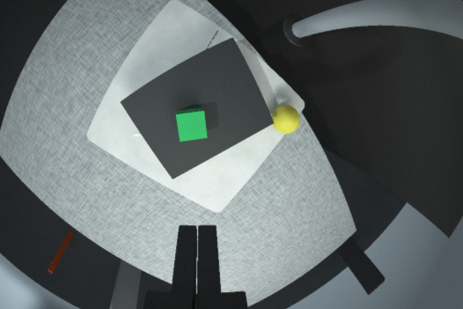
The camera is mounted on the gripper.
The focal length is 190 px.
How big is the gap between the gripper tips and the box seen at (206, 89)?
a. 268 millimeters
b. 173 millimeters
a.
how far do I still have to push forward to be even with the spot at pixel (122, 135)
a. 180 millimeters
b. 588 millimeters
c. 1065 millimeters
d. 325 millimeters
d.
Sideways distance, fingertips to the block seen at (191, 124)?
15 millimeters left.
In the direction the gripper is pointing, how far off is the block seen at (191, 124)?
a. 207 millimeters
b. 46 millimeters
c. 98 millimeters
a.
